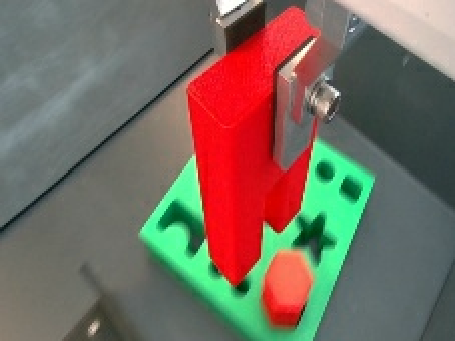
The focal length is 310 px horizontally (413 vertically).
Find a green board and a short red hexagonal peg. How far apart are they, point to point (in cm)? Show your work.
Green board: pixel (337, 191), depth: about 42.7 cm
Short red hexagonal peg: pixel (289, 277), depth: about 32.1 cm
Difference across the image: about 10.2 cm
Depth difference = 42.7 - 32.1 = 10.6 cm
Distance = sqrt(difference across the image^2 + depth difference^2) = sqrt(10.2^2 + 10.6^2) = 14.7 cm
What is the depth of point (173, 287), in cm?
41.8
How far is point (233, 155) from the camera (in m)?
0.132
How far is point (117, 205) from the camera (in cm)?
46.8
